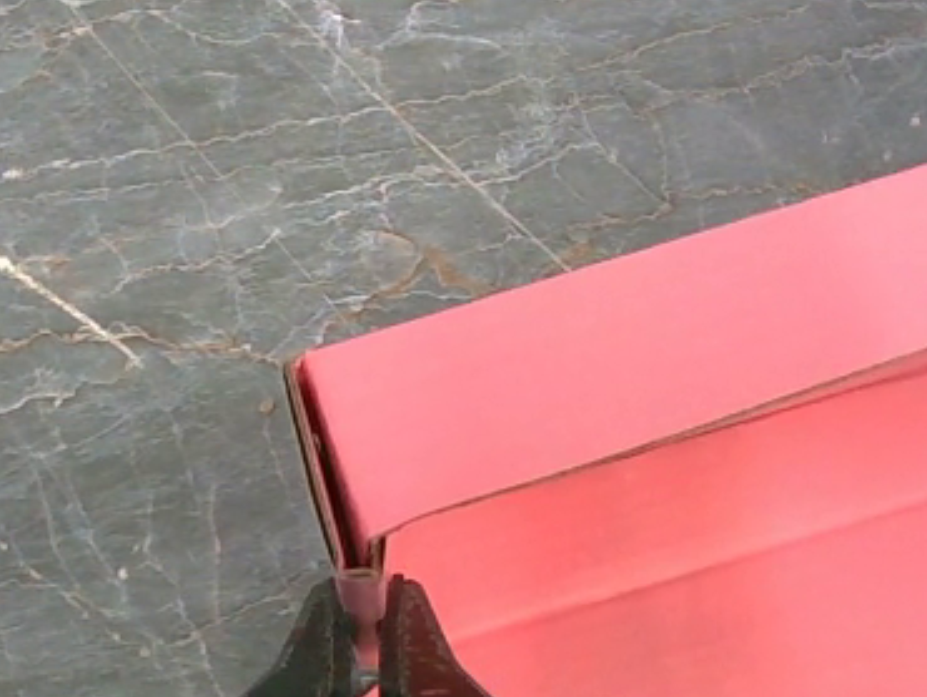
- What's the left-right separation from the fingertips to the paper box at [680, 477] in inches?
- Right: 2.2 inches.
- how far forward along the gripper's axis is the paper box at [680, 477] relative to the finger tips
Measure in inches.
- 1.4 inches.
